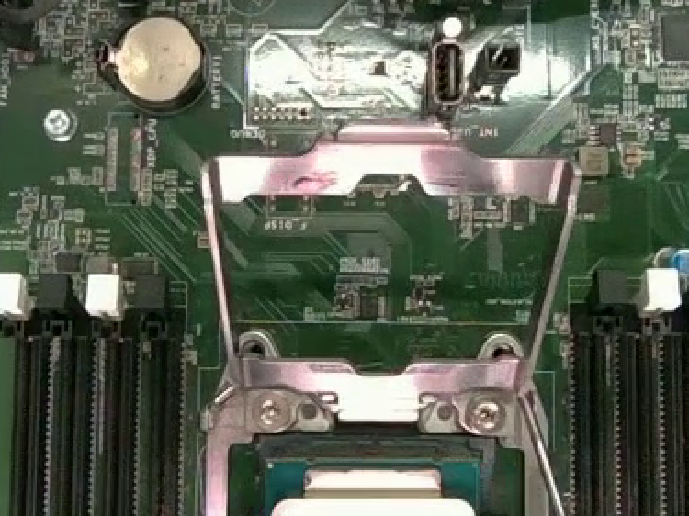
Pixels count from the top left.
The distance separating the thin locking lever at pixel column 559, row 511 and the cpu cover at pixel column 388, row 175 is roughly 0.083 meters.
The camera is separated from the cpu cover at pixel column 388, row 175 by 0.167 meters.
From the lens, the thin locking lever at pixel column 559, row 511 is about 0.160 meters away.
